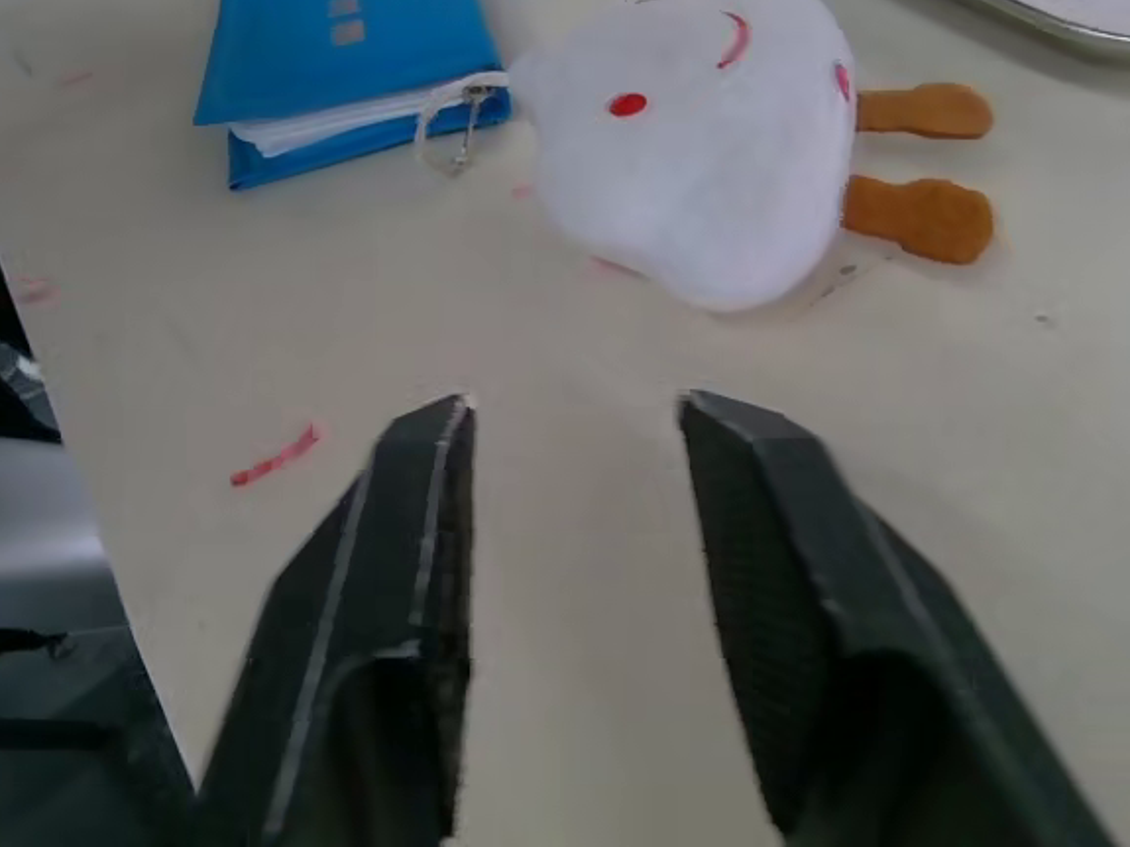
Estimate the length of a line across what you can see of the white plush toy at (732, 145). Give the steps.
Real size ≈ 10.8 cm
Endpoints: (534, 188), (977, 94)
Apparent size = √((977 - 534)² + (188 - 94)²) = 453 px
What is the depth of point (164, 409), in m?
0.182
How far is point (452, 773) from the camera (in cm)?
7.0
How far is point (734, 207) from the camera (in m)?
0.156
